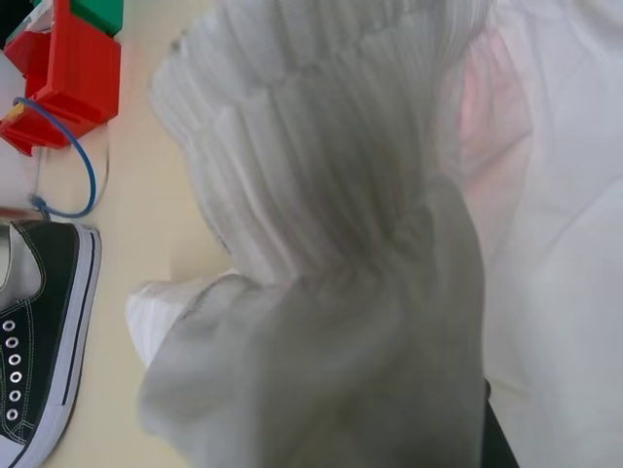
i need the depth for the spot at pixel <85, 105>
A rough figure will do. 43 cm
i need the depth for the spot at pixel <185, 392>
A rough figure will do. 12 cm
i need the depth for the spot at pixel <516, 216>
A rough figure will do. 17 cm
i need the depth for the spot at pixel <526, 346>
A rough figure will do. 16 cm
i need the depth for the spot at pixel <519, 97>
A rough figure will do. 20 cm
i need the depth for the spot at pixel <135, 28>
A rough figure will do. 47 cm
